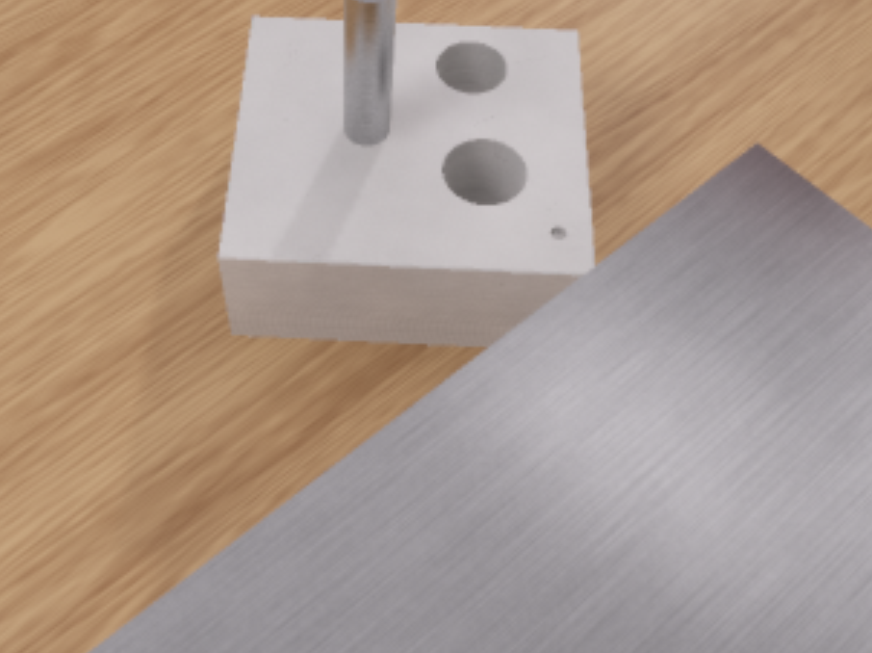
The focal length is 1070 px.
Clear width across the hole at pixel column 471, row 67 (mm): 22
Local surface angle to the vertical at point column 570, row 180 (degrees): 90
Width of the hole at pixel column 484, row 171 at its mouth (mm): 25
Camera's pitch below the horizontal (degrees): 58
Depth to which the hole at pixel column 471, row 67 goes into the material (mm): 17
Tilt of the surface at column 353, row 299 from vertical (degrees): 0
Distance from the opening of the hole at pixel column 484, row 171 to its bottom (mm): 25
